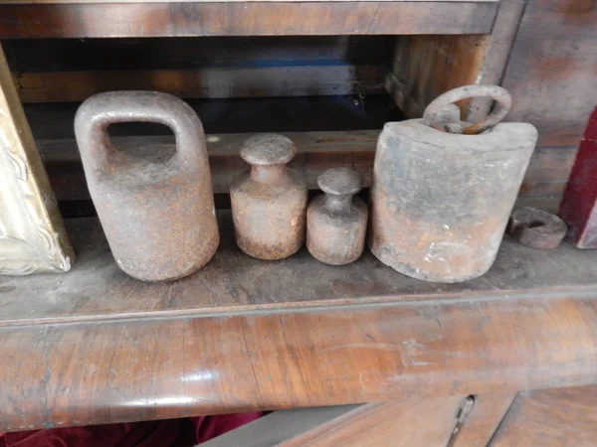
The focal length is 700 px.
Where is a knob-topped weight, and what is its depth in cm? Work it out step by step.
Location: (268, 150)
Endpoints: (241, 151), (296, 148)
Size in pixels = sqrt((296 - 241)^2 + (151 - 148)^2) = 55 px
Real size: about 5.0 cm
Distance = focal length * real size / size in pixels = 700 * 5.0 / 55 = 63.6 cm
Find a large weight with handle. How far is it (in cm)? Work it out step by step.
Location: (447, 189)
Endpoints: (405, 272), (497, 87)
Size in pixels = sqrt((497 - 405)^2 + (272 - 87)^2) = 207 px
Real size: about 18.6 cm
Distance = focal length * real size / size in pixels = 700 * 18.6 / 207 = 62.9 cm
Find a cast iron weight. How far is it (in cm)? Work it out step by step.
Location: (536, 227)
Endpoints: (508, 222), (565, 234)
Size in pixels = sqrt((565 - 508)^2 + (234 - 222)^2) = 58 px
Real size: about 6.0 cm
Distance = focal length * real size / size in pixels = 700 * 6.0 / 58 = 72.4 cm
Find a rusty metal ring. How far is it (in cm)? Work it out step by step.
Location: (467, 94)
Endpoints: (425, 109), (511, 102)
Size in pixels = sqrt((511 - 425)^2 + (109 - 102)^2) = 86 px
Real size: about 7.8 cm
Distance = focal length * real size / size in pixels = 700 * 7.8 / 86 = 63.5 cm
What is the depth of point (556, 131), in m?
0.740
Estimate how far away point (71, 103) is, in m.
0.925
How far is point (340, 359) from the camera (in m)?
0.619
